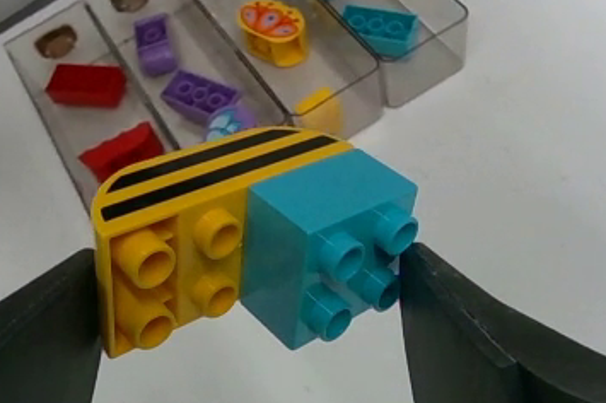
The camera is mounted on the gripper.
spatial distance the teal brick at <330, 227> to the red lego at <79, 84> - 19.7 in
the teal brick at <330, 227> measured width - 1.2 in
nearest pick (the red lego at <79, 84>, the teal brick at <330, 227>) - The teal brick
